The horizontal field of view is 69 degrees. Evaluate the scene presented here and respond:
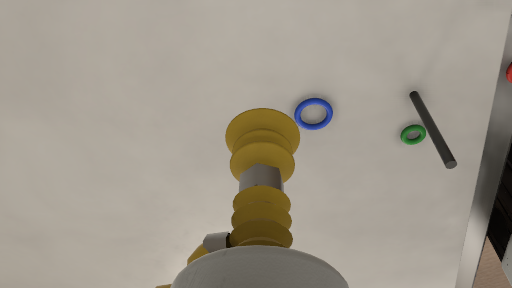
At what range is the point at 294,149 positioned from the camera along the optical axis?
125mm

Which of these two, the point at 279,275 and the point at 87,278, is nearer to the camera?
the point at 279,275

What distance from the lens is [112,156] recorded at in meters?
0.784

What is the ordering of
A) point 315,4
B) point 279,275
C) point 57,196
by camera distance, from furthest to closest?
point 57,196
point 315,4
point 279,275

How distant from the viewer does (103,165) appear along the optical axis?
2.630ft

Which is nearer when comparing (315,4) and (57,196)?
(315,4)

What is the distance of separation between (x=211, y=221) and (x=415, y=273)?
0.602 m

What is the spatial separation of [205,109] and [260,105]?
0.103m

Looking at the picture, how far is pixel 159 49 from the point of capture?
0.620 m

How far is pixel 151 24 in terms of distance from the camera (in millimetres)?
592

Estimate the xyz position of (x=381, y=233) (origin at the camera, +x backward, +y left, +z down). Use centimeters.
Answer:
(-93.7, -31.5, 22.4)

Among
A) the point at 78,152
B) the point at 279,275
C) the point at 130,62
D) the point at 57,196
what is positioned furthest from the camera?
the point at 57,196

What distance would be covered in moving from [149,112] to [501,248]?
1.027 m

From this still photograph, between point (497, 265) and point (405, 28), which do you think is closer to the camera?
point (405, 28)

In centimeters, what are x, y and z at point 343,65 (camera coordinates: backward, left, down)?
(-63.2, -14.8, -13.3)

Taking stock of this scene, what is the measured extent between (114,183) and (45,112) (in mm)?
212

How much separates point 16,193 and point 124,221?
25.0 centimetres

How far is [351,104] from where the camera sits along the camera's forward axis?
26.92 inches

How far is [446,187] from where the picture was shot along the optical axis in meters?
0.822

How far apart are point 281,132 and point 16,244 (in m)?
1.136

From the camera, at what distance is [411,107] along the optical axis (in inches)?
26.97

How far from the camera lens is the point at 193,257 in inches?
3.62

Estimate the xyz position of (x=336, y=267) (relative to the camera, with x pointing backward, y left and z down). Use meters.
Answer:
(-1.044, -0.225, 0.345)
